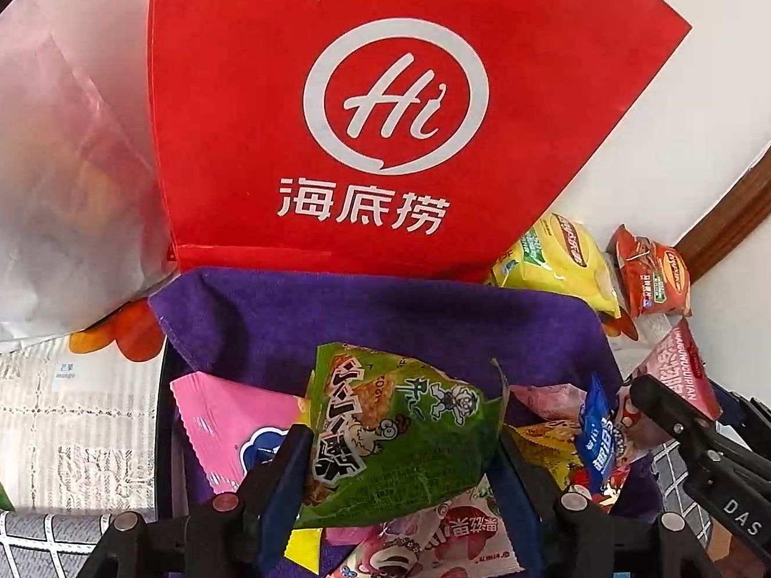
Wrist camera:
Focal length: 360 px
real distance the chocolate-roll pack at 370,568 to the pink pouch at 679,367	191 millimetres
real distance the green pack at 400,437 to the strawberry pack at 464,542	108 millimetres
real distance the open purple bin at 382,309 to the red bag at 394,111	136 millimetres
real distance the blue pack at 601,443 to the pink pack at 231,432	186 millimetres
the green pack at 400,437 grasp width	52 millimetres
